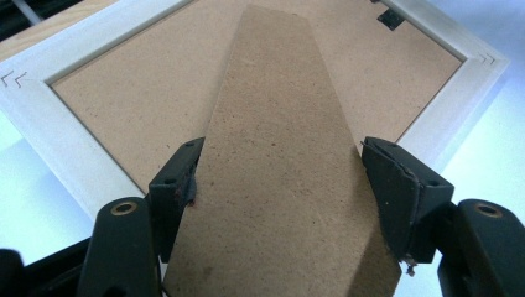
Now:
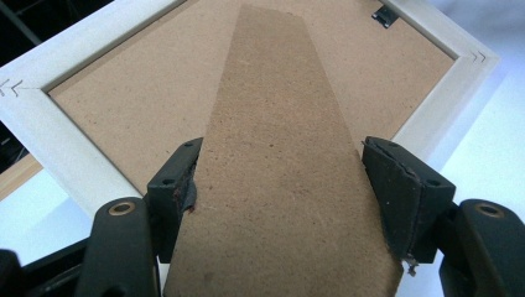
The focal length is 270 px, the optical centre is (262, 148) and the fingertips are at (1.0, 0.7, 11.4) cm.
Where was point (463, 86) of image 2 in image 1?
[473, 87]
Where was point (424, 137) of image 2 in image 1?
[433, 137]
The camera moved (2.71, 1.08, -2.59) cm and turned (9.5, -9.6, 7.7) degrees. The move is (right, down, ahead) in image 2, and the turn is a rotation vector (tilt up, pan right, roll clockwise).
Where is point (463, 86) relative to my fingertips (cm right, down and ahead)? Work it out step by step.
Same point in image 1: (473, 87)
Lens distortion: small
Without the rotation = (473, 87) rotated by (-9.5, 9.6, -7.7) degrees = (539, 93)
Shift in x = 539 − 463 = 76 px
Pixels from centre = 539 − 262 = 277 px
Depth = (focal length × move right − pixels from centre × move ahead) / shift = (270 × 2.71 − 277 × (-2.59)) / 76 = (731.7 − (-717.43)) / 76 = 1449.13 / 76 = 19.1 cm
Right of the camera ≈ 14.4 cm
Down from the camera ≈ -4.5 cm
Offset = (right, down, depth) − fingertips = (14.4, -4.5, 19.1) − (1.0, 0.7, 11.4) = (13.4, -5.2, 7.7) cm
Between the fingers? no
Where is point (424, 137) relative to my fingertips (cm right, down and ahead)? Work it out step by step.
Same point in image 1: (433, 137)
Lens distortion: small
Without the rotation = (433, 137) rotated by (-9.5, 9.6, -7.7) degrees = (504, 154)
Shift in x = 504 − 424 = 80 px
Pixels from centre = 504 − 262 = 242 px
Depth = (focal length × move right − pixels from centre × move ahead) / shift = (270 × 2.71 − 242 × (-2.59)) / 80 = (731.7 − (-626.78)) / 80 = 1358.48 / 80 = 17.0 cm
Right of the camera = (x − centre x) × depth / focal length = (424 − 262) × 17.0 / 270 = 10.2 cm
Down from the camera = (y − centre y) × depth / focal length = (137 − 148) × 17.0 / 270 = -0.7 cm
Offset = (right, down, depth) − fingertips = (10.2, -0.7, 17.0) − (1.0, 0.7, 11.4) = (9.2, -1.4, 5.6) cm
Between the fingers? no
